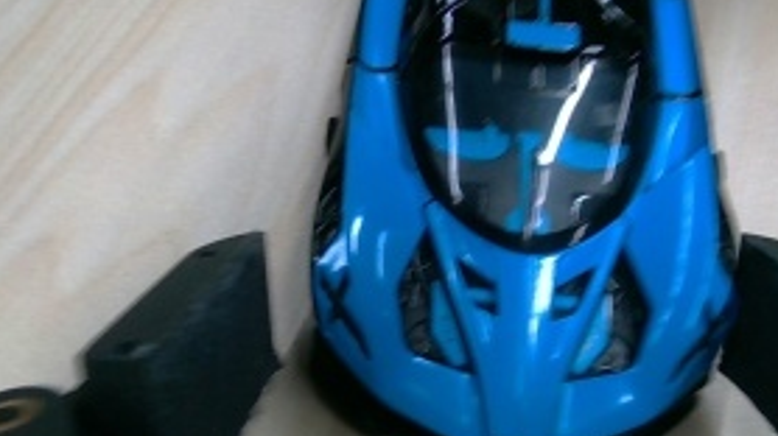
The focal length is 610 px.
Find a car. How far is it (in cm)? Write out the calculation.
Location: (524, 300)
Edges: (325, 181), (726, 213)
Apparent span = sqrt((726 - 325)**2 + (213 - 181)**2) = 402 px
Physical span ~ 6.3 cm
Distance = focal length * physical span / apparent span = 610 * 6.3 / 402 = 9.6 cm
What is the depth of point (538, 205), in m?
0.098
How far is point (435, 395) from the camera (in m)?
0.095
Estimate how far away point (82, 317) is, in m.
0.110
